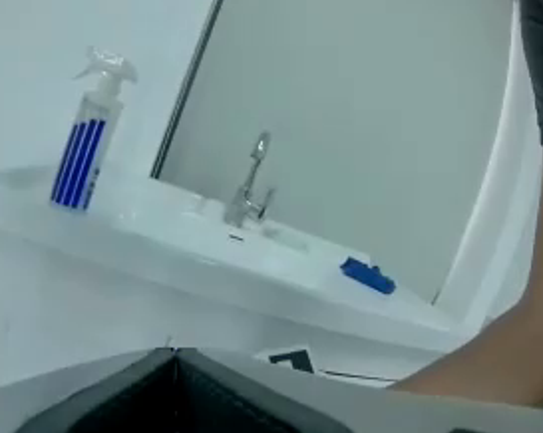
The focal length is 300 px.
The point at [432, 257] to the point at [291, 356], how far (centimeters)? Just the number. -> 139.2
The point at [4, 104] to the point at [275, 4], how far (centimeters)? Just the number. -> 96.7
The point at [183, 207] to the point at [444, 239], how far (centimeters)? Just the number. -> 133.4
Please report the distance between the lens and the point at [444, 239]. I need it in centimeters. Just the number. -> 150.9
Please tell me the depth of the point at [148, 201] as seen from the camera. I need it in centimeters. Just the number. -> 67.2
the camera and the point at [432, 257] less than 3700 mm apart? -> Yes.
